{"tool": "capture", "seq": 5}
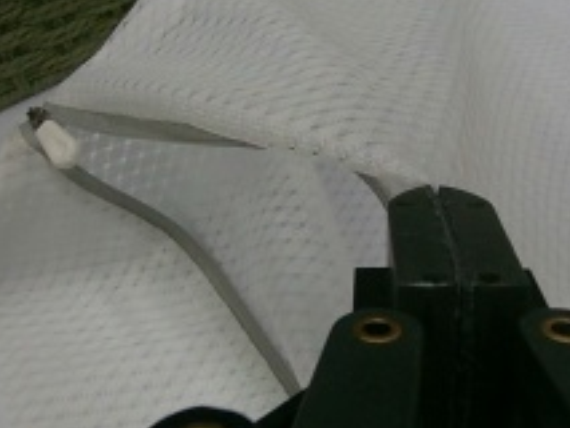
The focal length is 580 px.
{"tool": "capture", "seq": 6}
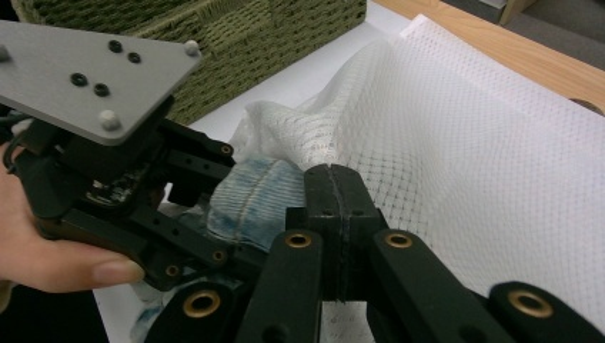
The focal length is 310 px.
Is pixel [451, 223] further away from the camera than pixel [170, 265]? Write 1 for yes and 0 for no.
1
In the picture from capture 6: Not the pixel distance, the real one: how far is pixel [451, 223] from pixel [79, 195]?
Approx. 10.7 inches.
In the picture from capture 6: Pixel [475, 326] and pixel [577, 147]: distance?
Approx. 13.8 inches.
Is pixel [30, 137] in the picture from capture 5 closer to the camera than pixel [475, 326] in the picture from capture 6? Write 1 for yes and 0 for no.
0
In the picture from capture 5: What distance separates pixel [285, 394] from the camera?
Approx. 8.2 inches.
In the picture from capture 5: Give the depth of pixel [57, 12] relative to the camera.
Approx. 11.9 inches.
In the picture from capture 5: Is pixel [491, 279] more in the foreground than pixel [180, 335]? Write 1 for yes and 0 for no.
1
